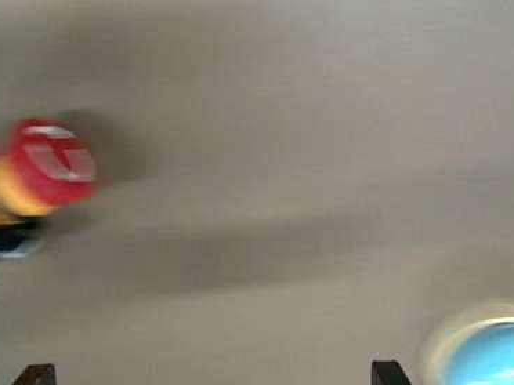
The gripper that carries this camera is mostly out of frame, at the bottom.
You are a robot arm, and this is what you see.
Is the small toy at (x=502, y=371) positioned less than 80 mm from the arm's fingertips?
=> no
